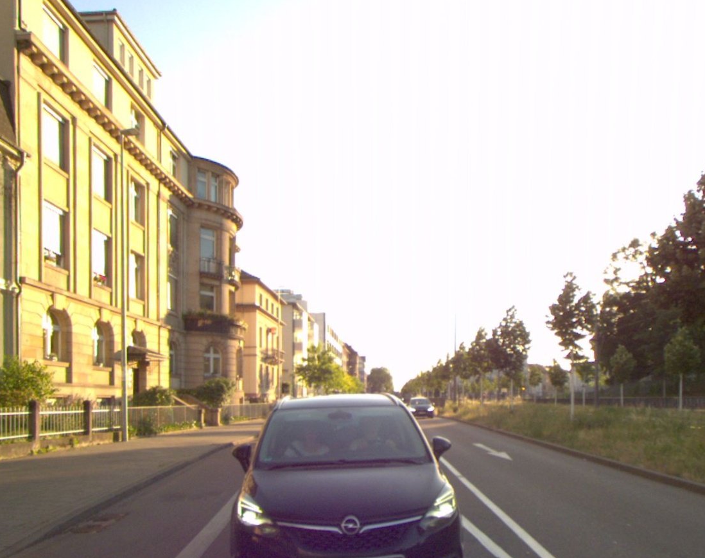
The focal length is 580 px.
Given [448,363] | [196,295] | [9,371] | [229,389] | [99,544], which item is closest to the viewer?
[99,544]

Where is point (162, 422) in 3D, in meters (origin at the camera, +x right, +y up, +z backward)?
(-7.85, -5.92, -23.54)

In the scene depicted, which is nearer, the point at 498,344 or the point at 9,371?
the point at 9,371

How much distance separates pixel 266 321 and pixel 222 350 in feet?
69.4

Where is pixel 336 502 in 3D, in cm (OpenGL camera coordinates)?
(-12, -162, -401)

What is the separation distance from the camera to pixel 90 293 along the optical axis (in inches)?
989

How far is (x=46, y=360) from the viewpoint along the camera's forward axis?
21888mm

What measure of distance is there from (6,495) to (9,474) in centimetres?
241

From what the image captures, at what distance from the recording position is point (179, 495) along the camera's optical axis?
1001 centimetres

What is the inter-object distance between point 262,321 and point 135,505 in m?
47.9

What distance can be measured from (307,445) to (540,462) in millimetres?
9139

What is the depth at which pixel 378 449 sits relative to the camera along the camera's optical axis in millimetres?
6154

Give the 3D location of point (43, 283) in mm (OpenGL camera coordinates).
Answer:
(-11124, -318, -21692)

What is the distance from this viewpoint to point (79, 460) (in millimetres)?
13979

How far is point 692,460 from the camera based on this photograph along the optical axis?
11.0 m

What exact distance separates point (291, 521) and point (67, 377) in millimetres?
21823

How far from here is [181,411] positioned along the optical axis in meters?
26.9

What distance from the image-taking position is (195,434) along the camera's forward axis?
77.3 ft

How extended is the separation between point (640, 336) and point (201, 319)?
183ft

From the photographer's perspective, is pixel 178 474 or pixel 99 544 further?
pixel 178 474

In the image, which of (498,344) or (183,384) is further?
(183,384)

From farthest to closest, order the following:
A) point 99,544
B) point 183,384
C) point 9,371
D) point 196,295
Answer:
1. point 196,295
2. point 183,384
3. point 9,371
4. point 99,544

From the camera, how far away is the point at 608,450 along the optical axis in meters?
13.3
